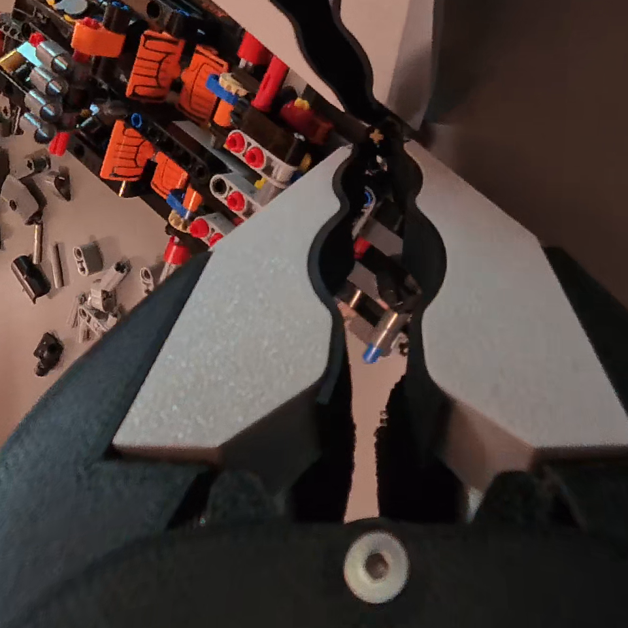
Please determine whether the surface at 125,57 is closer to the camera than the surface at 578,97. Answer: No.
Compute the depth of the surface at 218,31 in camera coordinates. I need it in cm. Answer: 17.3
depth from camera for the surface at 149,122
I need it in cm. Answer: 17.3
What's the 3D distance the surface at 218,31 to the surface at 149,122? I need it in cm. Answer: 4.0
Is the surface at 441,415 or the surface at 371,325 the nearer one? Answer: surface at 441,415
Tell me how far it is between the surface at 371,325 and the surface at 278,278. I need it in cm. Answer: 8.8
Could you estimate how far the surface at 278,278 is from the camera? I need it in cm. Answer: 9.1
